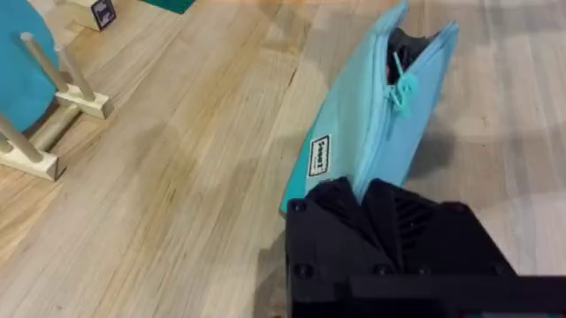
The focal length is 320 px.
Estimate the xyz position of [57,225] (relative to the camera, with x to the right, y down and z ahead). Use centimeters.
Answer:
(-16.4, 4.7, 23.6)

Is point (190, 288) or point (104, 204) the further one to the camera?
point (104, 204)

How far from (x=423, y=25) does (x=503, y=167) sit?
8.53 inches

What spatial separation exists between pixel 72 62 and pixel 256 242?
19.8cm

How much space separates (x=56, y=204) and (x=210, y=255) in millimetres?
124

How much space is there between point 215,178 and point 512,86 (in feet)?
1.187

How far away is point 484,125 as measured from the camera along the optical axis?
1.118 ft

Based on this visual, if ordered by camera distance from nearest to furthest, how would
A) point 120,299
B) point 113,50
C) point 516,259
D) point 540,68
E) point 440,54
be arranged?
point 120,299, point 440,54, point 516,259, point 113,50, point 540,68

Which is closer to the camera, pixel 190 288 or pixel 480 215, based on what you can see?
pixel 190 288

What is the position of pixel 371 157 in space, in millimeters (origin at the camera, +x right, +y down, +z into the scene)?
(56, -3, 197)

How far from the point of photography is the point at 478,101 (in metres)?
0.359

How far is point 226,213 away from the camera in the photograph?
25.6 cm

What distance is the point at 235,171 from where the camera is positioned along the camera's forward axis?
10.89 inches

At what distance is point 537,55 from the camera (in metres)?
0.419

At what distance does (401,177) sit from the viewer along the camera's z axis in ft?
0.727

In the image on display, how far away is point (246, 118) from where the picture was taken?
0.308 metres

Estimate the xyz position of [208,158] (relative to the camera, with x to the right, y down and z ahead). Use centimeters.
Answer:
(-6.3, -0.3, 28.0)

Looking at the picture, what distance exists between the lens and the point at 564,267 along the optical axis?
0.877 feet

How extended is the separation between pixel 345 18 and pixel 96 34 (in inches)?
11.41

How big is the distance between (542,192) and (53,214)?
1.386ft

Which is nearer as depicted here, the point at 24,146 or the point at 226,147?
the point at 24,146

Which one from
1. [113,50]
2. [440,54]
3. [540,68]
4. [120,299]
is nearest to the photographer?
[120,299]

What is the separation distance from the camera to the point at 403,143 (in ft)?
0.715
